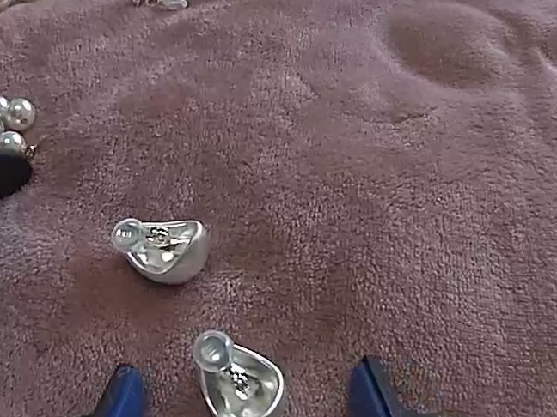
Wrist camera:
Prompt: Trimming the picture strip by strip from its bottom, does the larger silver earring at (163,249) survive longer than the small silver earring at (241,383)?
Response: yes

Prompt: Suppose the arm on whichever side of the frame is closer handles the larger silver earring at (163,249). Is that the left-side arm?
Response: yes

